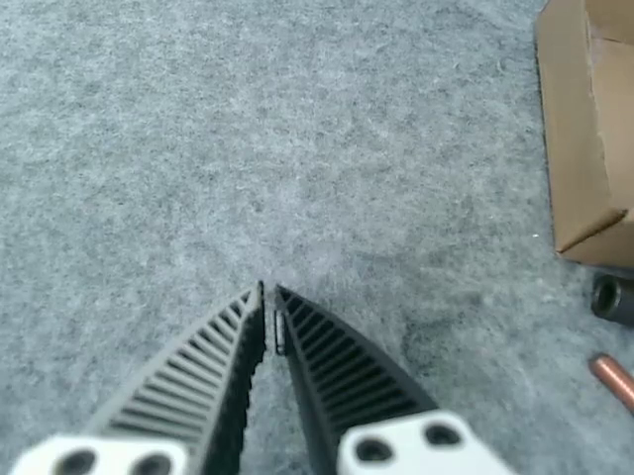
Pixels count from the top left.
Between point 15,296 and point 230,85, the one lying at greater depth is point 230,85.
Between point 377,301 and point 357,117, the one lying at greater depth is point 357,117.
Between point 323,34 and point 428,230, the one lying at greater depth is point 323,34.
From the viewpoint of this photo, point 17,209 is 18 centimeters away.
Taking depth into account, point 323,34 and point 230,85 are 6 centimeters apart.
